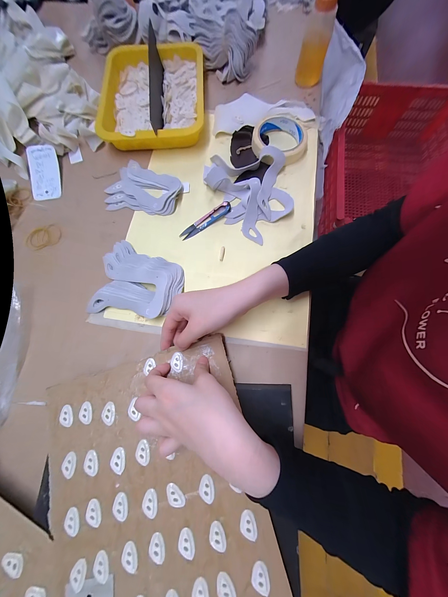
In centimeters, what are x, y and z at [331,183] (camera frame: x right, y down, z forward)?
(38.1, -40.4, 71.4)

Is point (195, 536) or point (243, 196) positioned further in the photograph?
point (243, 196)

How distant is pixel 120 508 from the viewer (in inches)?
8.96

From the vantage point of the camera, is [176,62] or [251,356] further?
[176,62]

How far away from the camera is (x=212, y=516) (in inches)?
8.87

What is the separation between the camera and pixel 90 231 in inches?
14.17

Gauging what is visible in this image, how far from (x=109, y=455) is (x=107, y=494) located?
38 mm

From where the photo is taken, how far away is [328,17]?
33.6cm

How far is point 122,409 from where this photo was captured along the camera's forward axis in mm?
261

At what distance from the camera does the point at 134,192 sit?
36.6 cm

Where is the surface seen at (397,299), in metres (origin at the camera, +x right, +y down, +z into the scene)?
(0.217, 0.001, 0.254)

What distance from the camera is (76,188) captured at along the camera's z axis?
1.265ft

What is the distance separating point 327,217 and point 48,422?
0.863m

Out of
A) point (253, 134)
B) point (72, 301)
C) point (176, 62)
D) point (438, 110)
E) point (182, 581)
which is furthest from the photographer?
point (438, 110)

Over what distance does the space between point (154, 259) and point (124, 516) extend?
322mm

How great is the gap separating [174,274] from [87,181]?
26.8cm

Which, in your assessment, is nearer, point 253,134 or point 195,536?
point 195,536

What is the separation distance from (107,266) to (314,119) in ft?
1.568

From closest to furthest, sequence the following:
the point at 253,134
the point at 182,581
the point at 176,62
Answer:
the point at 182,581 < the point at 253,134 < the point at 176,62

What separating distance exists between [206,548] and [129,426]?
0.497 ft

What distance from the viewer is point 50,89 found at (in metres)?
0.426

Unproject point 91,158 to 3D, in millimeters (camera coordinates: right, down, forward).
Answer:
(-262, -278, 401)

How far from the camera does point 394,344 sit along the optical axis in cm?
24.7
